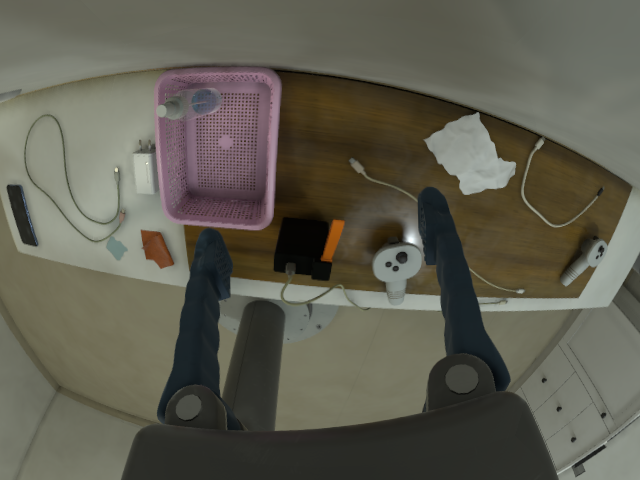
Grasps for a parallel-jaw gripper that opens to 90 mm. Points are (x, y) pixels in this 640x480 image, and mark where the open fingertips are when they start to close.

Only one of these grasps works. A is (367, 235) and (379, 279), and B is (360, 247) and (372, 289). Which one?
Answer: A

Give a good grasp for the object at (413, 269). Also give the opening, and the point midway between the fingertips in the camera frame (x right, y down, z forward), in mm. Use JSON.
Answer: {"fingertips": [[365, 257], [420, 244]], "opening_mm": 89, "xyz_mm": [114, 17, 439]}

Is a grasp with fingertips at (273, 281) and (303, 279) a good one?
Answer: Yes

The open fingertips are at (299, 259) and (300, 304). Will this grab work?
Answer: Yes

